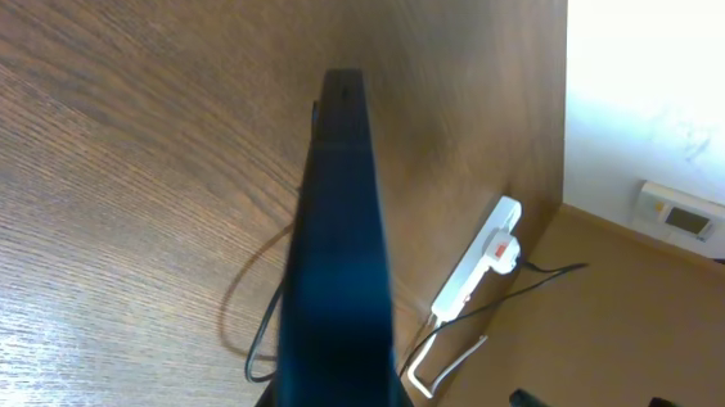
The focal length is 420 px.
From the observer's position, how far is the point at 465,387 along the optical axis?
0.92 metres

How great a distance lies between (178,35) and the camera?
0.616 feet

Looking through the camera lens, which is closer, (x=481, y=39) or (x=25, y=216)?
(x=25, y=216)

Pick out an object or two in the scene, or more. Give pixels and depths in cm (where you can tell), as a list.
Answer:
- socket (480,258): 61.2 cm
- phone (343,233)

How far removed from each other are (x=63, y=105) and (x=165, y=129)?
4.4cm

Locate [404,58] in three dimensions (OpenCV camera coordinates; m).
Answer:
(0.032, -0.111, 0.322)

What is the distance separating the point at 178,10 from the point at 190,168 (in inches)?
3.06

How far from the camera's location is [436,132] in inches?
15.97

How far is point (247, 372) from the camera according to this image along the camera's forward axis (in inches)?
13.11

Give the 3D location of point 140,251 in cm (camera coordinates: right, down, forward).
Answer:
(-11.9, 2.5, 21.7)

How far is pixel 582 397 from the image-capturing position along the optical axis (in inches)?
32.53

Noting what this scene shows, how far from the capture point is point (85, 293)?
0.20 meters

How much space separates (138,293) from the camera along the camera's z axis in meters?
0.23

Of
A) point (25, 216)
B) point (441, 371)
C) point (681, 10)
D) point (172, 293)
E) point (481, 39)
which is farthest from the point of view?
point (441, 371)

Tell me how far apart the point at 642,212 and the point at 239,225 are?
84.4cm

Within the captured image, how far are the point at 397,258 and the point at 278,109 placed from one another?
252 millimetres

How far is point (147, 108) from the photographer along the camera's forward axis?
0.19m

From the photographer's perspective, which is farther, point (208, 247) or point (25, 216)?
point (208, 247)
